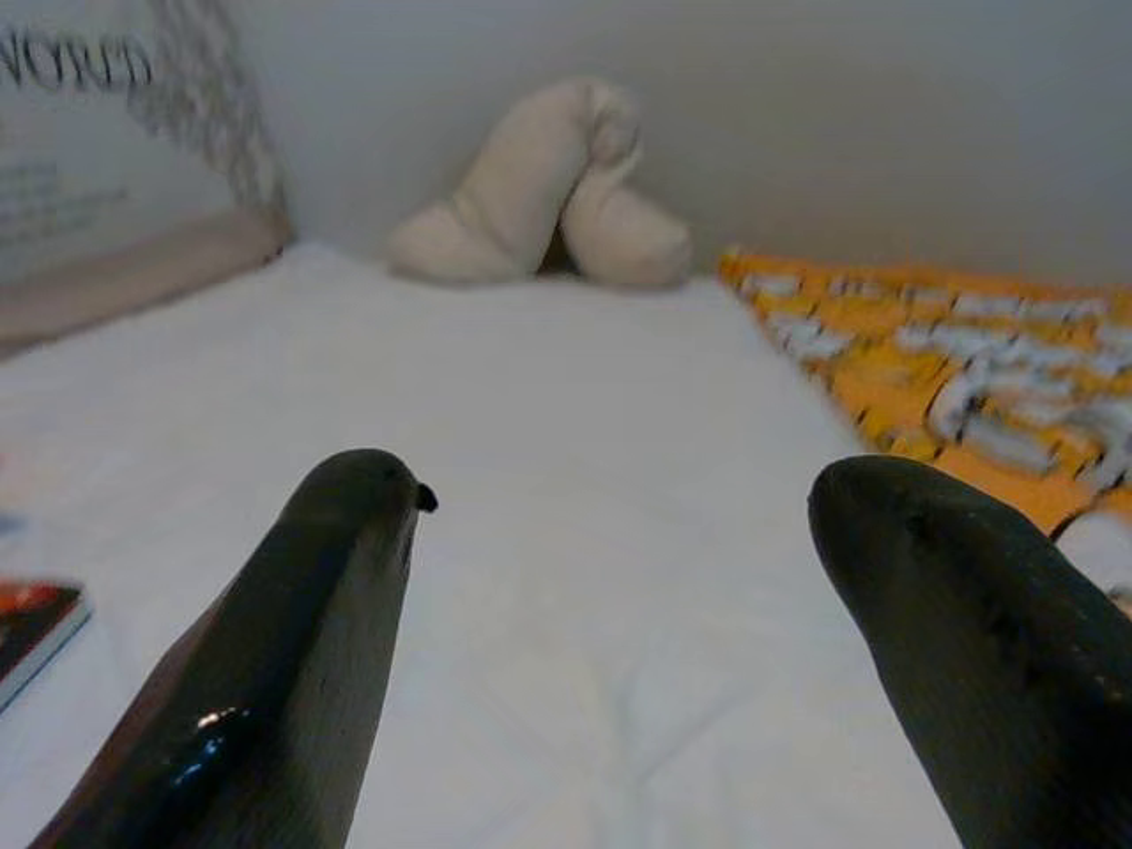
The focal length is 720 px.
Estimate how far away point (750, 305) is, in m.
1.00
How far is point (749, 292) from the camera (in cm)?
103.6
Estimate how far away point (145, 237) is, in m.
0.91
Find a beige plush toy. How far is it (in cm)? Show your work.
Location: (529, 186)
Edges: (540, 266), (543, 89)
Size in the image = sqrt((543 - 540)^2 + (266 - 89)^2) = 177 px
True size: about 25.0 cm
Distance = focal length * true size / size in the image = 720 * 25.0 / 177 = 101.7 cm
